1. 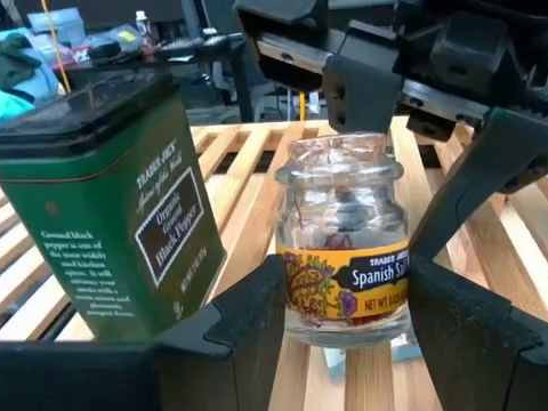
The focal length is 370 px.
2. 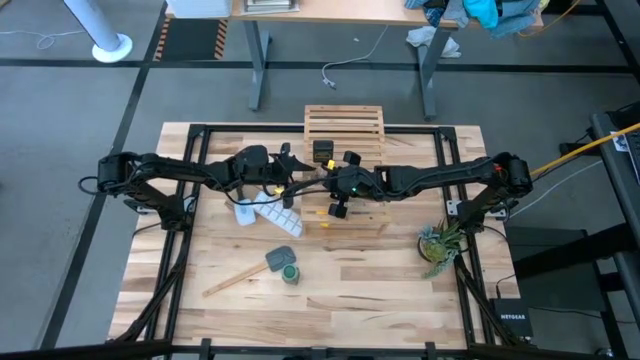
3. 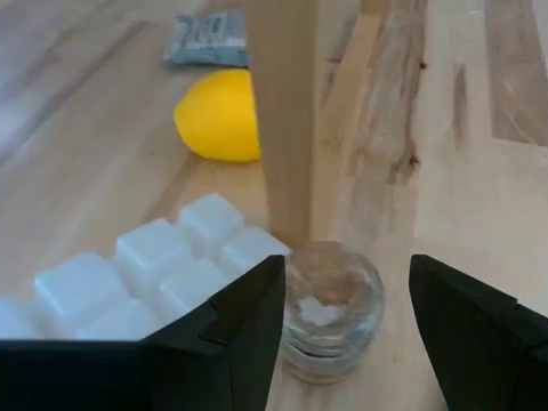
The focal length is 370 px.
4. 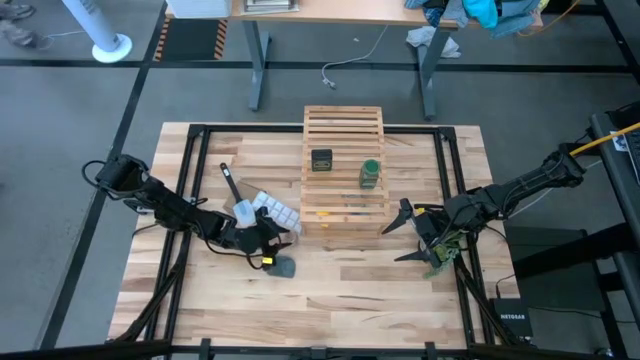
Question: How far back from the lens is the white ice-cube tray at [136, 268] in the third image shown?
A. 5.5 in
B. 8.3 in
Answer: A

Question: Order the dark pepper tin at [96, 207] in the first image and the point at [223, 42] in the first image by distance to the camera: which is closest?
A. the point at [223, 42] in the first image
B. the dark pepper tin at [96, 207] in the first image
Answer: B

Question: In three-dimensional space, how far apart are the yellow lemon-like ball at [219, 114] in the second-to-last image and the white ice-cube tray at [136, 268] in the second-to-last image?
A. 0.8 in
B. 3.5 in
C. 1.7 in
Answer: B

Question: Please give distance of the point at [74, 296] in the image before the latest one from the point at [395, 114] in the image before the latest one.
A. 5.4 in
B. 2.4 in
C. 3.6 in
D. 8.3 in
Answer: D

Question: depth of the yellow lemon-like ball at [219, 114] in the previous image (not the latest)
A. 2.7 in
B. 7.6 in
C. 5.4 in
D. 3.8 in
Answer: B

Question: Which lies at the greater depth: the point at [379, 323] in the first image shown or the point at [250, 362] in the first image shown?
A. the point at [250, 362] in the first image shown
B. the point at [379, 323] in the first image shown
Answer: B

